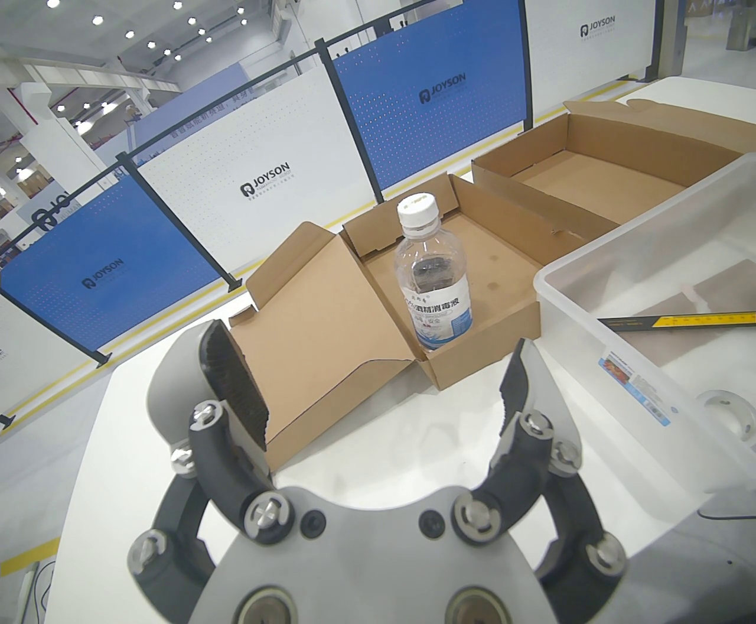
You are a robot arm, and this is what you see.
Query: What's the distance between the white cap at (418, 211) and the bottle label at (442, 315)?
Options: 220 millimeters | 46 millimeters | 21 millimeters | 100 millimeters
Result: 100 millimeters
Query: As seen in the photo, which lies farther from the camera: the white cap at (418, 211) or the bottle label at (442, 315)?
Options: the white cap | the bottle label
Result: the bottle label
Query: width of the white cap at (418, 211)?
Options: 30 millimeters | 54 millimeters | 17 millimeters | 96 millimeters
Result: 30 millimeters
